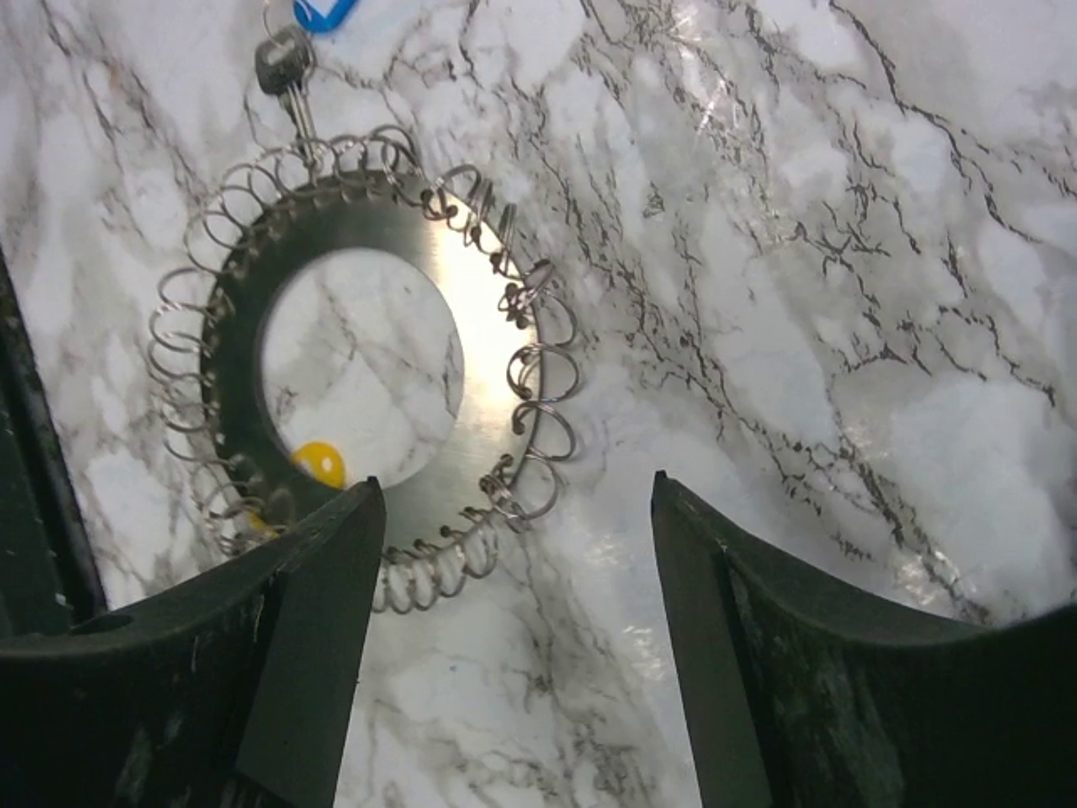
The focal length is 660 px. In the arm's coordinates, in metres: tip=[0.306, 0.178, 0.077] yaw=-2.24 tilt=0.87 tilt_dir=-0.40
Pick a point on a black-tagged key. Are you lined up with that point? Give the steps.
Black-tagged key: at (286, 54)
Spot straight below the gripper: (586, 461)
Offset right in the picture ≈ -0.110 m
Offset up in the picture ≈ 0.145 m
Picture right, in the arm's axes = (cos(yaw), sin(yaw)) = (cos(-2.24), sin(-2.24)) = (-0.620, -0.784)
Picture up, in the arm's axes = (-sin(yaw), cos(yaw)) = (0.784, -0.620)
Move = offset right · picture right + offset up · picture up = -0.110 · (-0.620, -0.784) + 0.145 · (0.784, -0.620) = (0.182, -0.004) m
Goal = tip + move = (0.306, 0.178) + (0.182, -0.004) = (0.488, 0.174) m
Length of the move = √(0.182² + (-0.004)²) = 0.182 m
Lined up (within 0.02 m)? 0.182 ≥ 0.02, so no
